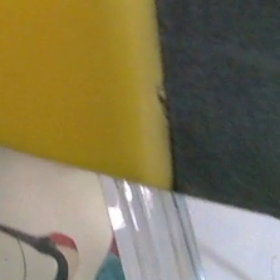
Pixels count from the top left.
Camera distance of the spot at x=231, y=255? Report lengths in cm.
Approx. 60.2 cm.
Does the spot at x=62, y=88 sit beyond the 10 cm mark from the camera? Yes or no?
No.
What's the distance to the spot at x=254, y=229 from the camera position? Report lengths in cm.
Approx. 65.2 cm.
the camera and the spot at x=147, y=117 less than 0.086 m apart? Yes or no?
Yes.
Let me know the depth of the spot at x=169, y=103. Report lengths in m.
Approx. 0.053 m.
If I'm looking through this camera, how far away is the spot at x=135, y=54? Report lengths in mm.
Approx. 50 mm.
